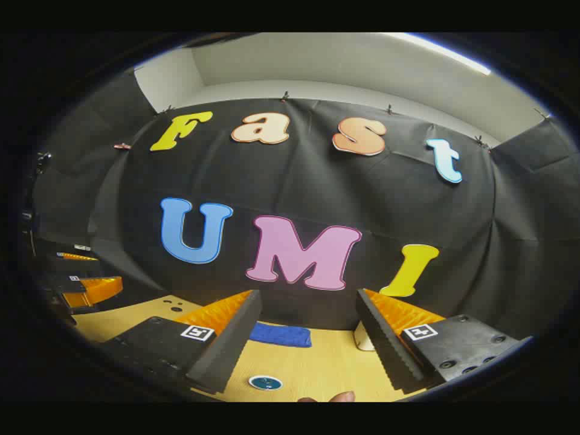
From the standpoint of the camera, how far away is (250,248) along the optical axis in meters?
0.635

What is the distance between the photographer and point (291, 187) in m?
0.627

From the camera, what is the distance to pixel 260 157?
63.4cm

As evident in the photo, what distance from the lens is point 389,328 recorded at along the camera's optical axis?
6.9cm

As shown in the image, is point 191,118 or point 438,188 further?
point 191,118

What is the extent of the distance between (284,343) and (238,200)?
2.245ft

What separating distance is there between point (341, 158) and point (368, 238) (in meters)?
0.342

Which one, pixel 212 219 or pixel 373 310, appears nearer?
pixel 373 310

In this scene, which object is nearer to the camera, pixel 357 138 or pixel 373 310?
pixel 373 310

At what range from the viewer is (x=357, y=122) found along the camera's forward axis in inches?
24.17

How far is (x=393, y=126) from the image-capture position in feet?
1.948

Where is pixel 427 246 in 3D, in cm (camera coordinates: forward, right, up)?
(57.0, 55.1, -12.3)

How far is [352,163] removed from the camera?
1.994 feet

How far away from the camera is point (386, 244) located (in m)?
0.593

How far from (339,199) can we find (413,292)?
22.03 inches

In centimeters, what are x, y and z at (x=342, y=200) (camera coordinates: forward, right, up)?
(61.3, 17.9, 6.9)

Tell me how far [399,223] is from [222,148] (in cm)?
75.5
